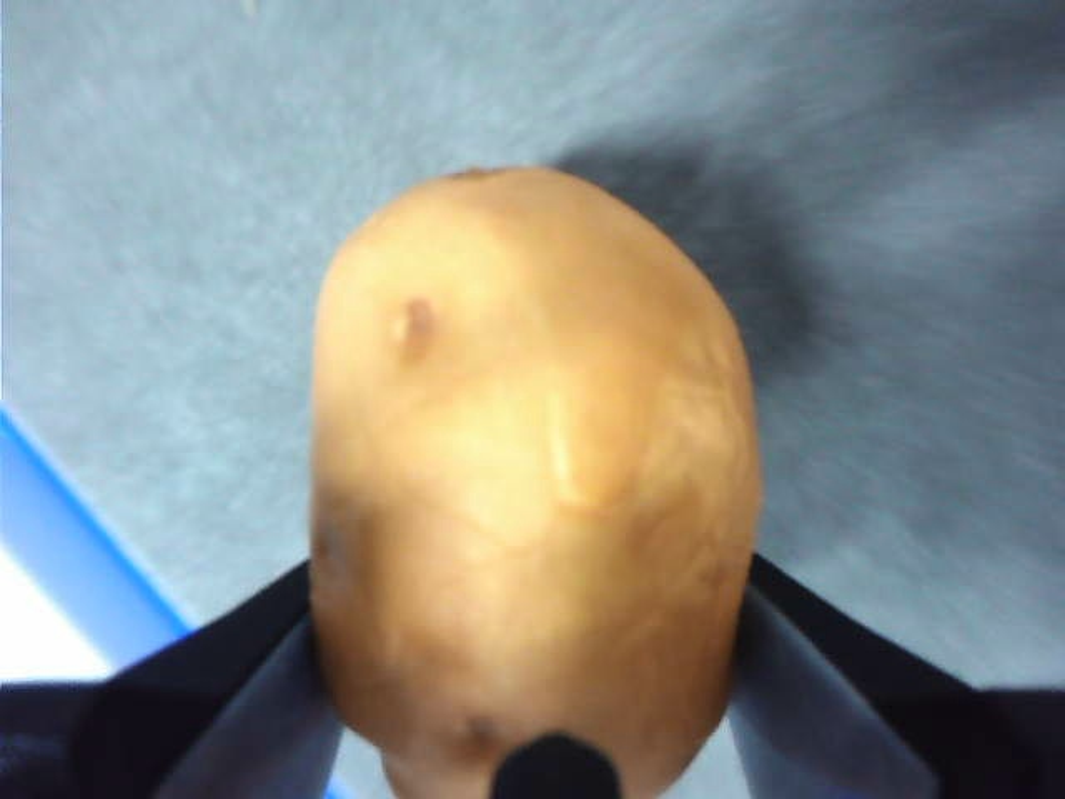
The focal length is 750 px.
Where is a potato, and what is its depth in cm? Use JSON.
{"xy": [534, 483], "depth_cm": 7.1}
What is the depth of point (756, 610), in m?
0.103
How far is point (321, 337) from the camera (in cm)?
9.0
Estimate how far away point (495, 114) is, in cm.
12.8
